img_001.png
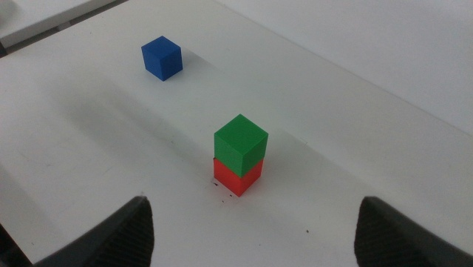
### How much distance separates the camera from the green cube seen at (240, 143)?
Roughly 408 millimeters.

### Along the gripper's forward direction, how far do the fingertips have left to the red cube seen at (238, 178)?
Approximately 301 millimeters.

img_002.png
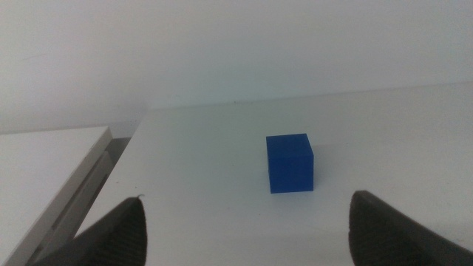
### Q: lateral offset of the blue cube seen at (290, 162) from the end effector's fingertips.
Around 56 millimeters to the right.

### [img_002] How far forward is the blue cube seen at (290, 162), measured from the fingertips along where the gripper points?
233 millimeters from the fingertips.

